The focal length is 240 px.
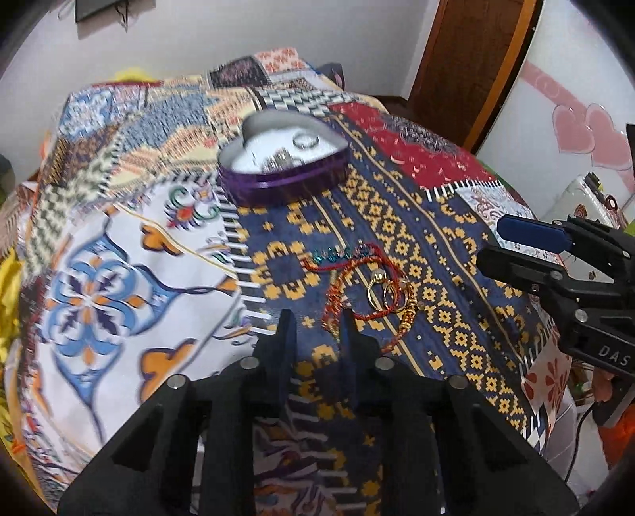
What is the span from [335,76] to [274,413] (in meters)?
1.475

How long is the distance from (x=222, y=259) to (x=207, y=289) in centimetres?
2.4

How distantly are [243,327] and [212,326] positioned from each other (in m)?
0.017

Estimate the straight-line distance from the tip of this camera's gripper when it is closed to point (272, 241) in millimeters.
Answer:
59

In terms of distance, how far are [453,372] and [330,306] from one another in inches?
3.20

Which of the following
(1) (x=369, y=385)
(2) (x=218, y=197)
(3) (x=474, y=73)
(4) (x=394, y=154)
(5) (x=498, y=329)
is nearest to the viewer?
(1) (x=369, y=385)

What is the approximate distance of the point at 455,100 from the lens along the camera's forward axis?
131.6 centimetres

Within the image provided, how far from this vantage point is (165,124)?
0.201 metres

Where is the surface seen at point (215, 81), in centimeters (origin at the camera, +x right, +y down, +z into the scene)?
(-27.6, -46.8, 48.8)

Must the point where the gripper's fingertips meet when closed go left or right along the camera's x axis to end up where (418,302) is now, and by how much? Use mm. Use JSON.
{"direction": "right", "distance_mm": 60}

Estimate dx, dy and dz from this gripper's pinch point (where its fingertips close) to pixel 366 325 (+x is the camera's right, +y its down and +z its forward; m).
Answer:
(0.026, 0.003, -0.003)

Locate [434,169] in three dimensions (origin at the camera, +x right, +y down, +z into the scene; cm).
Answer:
(11.4, -8.4, 21.0)

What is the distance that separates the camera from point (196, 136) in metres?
0.197

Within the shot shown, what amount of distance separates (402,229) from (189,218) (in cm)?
15.3

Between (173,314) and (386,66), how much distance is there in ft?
6.832

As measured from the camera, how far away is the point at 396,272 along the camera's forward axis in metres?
0.147

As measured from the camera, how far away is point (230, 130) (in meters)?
0.212

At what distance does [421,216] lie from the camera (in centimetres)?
17.2

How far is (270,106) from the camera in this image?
0.243m

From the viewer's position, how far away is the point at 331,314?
13.1 cm

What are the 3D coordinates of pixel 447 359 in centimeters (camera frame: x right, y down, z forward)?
(7.2, 5.8, 11.4)

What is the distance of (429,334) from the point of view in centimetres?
12.4

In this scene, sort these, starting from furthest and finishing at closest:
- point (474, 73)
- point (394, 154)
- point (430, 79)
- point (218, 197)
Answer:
1. point (430, 79)
2. point (474, 73)
3. point (394, 154)
4. point (218, 197)

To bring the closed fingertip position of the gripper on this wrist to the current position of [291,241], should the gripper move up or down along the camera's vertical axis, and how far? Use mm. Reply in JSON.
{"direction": "up", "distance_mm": 44}

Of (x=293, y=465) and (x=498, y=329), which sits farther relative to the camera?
(x=498, y=329)

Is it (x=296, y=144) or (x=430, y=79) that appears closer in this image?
(x=296, y=144)

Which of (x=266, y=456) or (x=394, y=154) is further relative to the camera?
(x=394, y=154)
